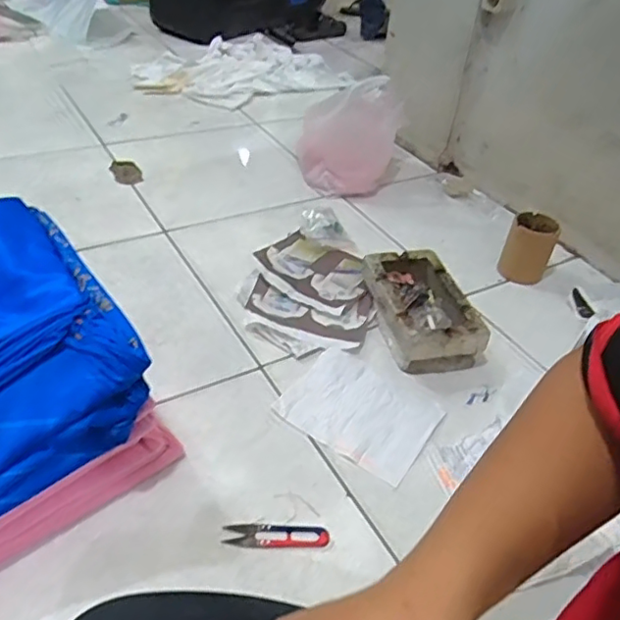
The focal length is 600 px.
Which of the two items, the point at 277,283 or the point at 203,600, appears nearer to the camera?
the point at 203,600

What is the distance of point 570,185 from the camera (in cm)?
113.4

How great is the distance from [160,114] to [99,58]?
0.45m

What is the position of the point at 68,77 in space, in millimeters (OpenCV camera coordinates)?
(-725, -695, 1785)

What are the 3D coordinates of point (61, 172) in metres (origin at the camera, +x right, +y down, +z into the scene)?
(-0.534, -0.296, 1.279)

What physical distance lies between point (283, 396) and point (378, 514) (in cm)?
21.4

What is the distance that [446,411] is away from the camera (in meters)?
0.84

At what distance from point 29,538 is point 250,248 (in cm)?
60.9

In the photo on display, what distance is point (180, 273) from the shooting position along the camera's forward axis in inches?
41.44

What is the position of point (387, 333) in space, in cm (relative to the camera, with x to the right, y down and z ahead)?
(12.6, 3.8, 97.5)

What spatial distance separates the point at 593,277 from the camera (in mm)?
1174

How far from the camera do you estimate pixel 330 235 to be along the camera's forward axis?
1.16m

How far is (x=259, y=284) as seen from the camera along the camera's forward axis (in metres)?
1.03

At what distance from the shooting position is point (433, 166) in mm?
1548

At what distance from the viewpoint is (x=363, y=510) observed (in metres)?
0.72

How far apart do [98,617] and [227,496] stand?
0.30 m

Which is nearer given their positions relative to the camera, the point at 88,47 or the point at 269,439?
the point at 269,439

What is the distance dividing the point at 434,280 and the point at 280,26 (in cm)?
191.9

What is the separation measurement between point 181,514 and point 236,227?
617 mm

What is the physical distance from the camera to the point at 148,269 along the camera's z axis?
3.460ft

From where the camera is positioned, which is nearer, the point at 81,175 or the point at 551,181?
the point at 551,181

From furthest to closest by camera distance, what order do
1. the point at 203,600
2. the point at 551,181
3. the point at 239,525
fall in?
the point at 551,181, the point at 239,525, the point at 203,600

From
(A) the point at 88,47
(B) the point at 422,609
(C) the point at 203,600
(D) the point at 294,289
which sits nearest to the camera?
(B) the point at 422,609
